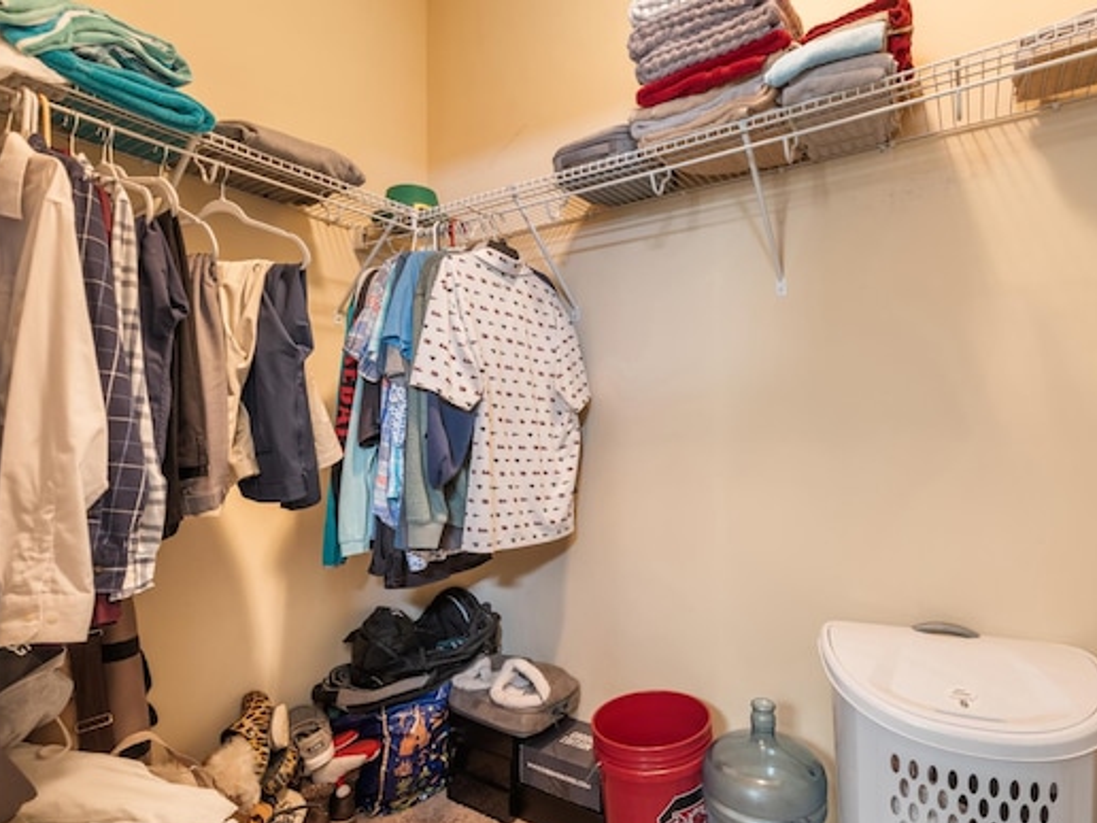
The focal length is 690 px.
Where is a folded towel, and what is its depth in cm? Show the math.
Position in the image: (132, 92)
Endpoints: (41, 56), (213, 124)
Apparent span = sqrt((213 - 41)^2 + (124 - 56)^2) = 185 px
Actual span: about 31.7 cm
Depth = focal length * actual span / apparent span = 690 * 31.7 / 185 = 118.2 cm
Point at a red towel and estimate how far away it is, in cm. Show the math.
Position in the image: (715, 71)
Endpoints: (638, 103), (791, 39)
Apparent span = sqrt((791 - 638)^2 + (103 - 39)^2) = 166 px
Actual span: about 31.3 cm
Depth = focal length * actual span / apparent span = 690 * 31.3 / 166 = 130.1 cm
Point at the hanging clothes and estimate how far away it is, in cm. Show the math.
Position in the image: (41, 407)
Endpoints: (15, 135), (49, 641)
Apparent span = sqrt((49 - 15)^2 + (641 - 135)^2) = 507 px
Actual span: about 65.5 cm
Depth = focal length * actual span / apparent span = 690 * 65.5 / 507 = 89.1 cm
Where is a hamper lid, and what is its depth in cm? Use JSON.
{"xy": [972, 690], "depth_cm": 107.0}
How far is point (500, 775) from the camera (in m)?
1.632
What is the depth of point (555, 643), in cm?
183.7
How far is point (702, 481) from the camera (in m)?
1.595
